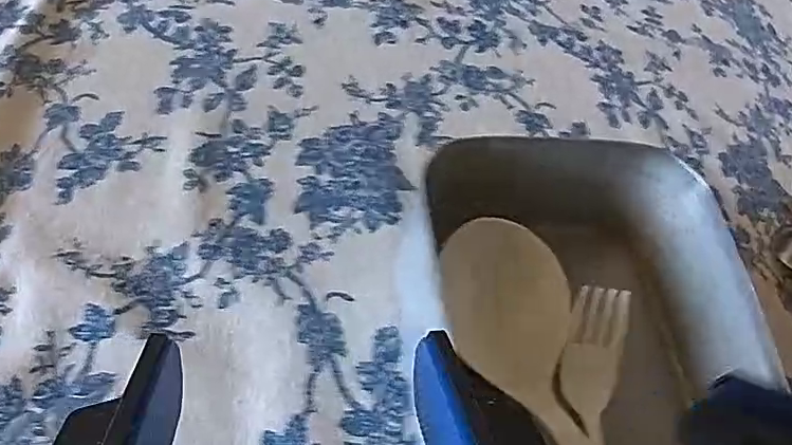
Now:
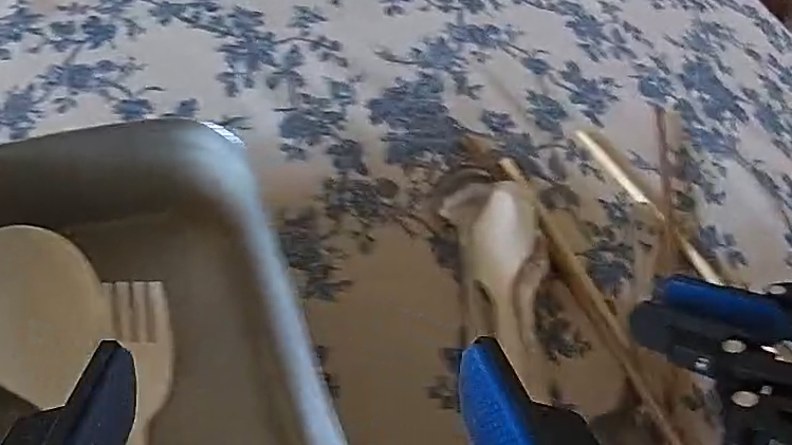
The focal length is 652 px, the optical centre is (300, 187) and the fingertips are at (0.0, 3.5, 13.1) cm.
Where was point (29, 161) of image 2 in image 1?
[511, 156]
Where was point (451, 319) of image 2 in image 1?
out of view
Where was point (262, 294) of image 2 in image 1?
[687, 316]
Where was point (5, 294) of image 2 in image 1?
[482, 284]
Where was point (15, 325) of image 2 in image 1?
[490, 315]
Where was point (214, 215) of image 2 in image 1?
[634, 235]
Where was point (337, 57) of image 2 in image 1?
[687, 108]
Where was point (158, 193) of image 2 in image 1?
[586, 207]
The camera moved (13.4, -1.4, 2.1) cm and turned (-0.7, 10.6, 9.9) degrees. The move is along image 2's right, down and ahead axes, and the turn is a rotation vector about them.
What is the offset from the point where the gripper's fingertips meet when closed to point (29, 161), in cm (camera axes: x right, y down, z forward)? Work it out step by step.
Same point in image 1: (511, 156)
Lens distortion: too large to triangulate
Depth by eye ~ 22.5 cm
Right of the camera ~ -10.0 cm
Down from the camera ~ -1.0 cm
Offset = (right, down, depth) - fingertips = (-10.0, -1.0, 22.5) - (0.0, 3.5, 13.1) = (-10.0, -4.5, 9.4) cm
Would the fingertips close on that exact spot? no
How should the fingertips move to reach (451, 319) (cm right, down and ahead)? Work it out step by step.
Same point in image 1: out of view, so can't triangulate
Depth by eye ~ 25.2 cm
Right of the camera ~ 6.1 cm
Down from the camera ~ 5.3 cm
Offset = (right, down, depth) - fingertips = (6.1, 5.3, 25.2) - (0.0, 3.5, 13.1) = (6.1, 1.8, 12.1) cm
Would the fingertips close on that exact spot? no
